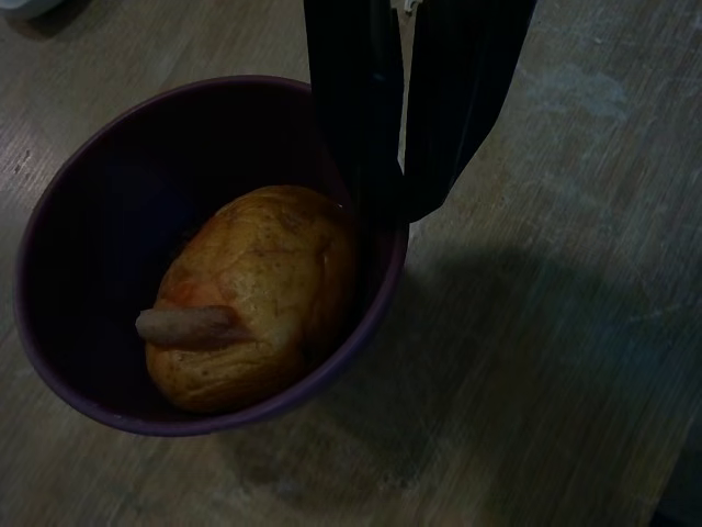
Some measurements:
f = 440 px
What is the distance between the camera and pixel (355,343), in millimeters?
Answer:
About 94 millimeters from the camera.
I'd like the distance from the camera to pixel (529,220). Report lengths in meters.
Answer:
About 0.172 meters.
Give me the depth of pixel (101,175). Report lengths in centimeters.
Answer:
It's roughly 13.2 centimeters from the lens.
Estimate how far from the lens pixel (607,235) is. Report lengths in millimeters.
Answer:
I'd say 167 millimeters.
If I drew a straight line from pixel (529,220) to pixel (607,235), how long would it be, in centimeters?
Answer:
About 3.0 centimeters, straight-line.
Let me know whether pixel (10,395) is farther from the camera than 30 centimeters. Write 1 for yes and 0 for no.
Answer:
0
